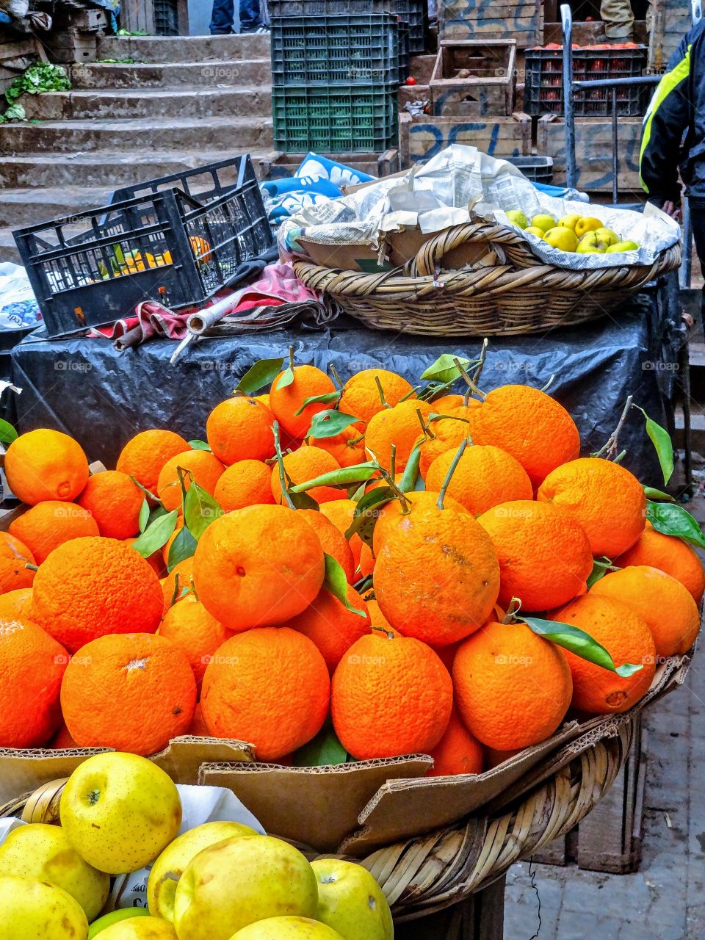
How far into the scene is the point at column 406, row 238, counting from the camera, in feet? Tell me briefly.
Somewhere near 7.0 ft.

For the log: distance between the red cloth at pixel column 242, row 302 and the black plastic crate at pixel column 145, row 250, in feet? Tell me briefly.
It's about 0.6 ft.

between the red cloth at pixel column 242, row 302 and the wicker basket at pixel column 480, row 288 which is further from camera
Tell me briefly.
The red cloth is farther.

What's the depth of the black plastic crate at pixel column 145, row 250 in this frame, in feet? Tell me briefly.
Close to 7.6 ft.

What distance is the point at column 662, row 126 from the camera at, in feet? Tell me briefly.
The depth is 8.8 ft.

